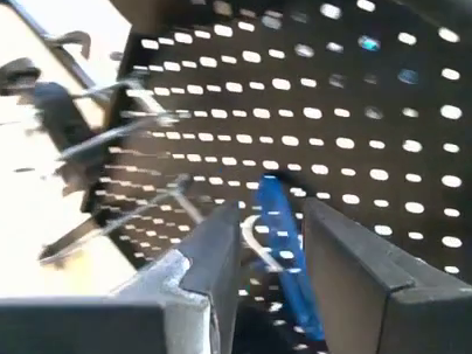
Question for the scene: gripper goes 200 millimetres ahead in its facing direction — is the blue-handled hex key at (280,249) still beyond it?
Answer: Nope.
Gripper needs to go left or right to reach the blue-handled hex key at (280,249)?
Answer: Right.
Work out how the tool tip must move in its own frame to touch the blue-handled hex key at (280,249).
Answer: Right by 18 millimetres, down by 96 millimetres and forward by 119 millimetres.
